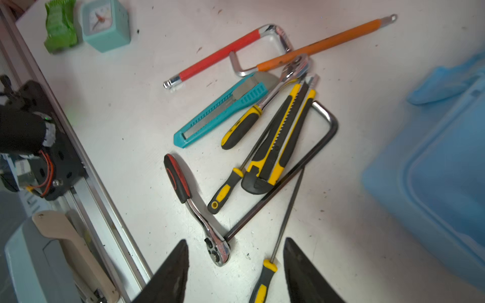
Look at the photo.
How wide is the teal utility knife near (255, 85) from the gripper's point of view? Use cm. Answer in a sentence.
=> That'd be about 2.9 cm.
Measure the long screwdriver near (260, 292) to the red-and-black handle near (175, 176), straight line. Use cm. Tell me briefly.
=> Straight line: 15.9 cm.
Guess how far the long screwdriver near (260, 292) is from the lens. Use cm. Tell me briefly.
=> About 18.9 cm.
